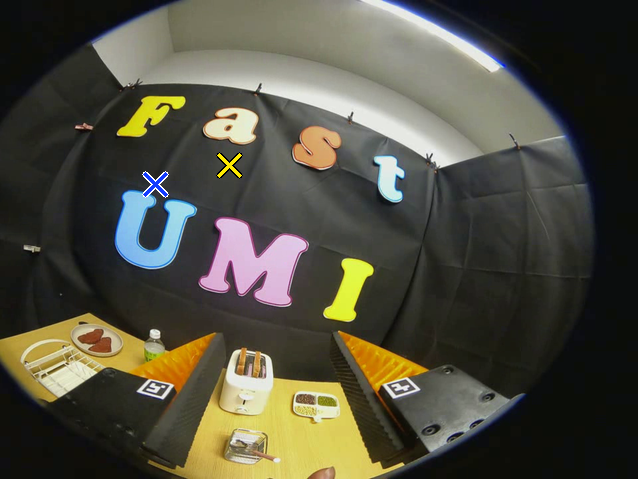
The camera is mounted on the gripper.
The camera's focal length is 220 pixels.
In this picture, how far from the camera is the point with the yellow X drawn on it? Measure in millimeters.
713 mm
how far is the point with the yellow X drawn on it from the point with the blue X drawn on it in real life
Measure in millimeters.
297 mm
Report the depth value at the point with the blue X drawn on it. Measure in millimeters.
611 mm
